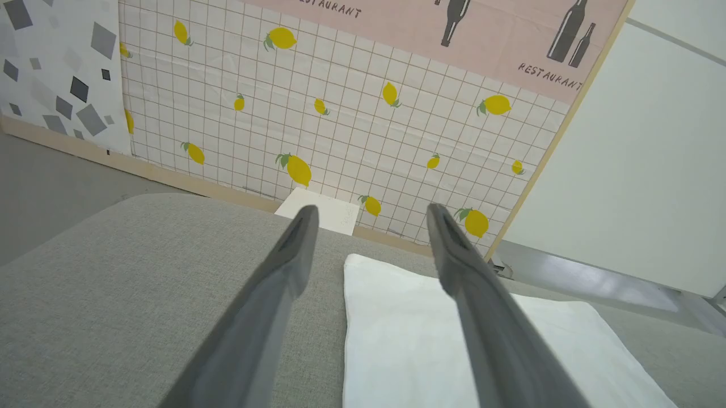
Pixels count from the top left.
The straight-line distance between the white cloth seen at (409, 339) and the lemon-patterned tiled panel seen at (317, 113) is 69.3 cm.
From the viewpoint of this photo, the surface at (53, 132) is 95.5 cm away.
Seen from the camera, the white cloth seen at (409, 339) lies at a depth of 26.0 cm.
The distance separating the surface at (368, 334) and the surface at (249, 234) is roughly 19.4 cm.
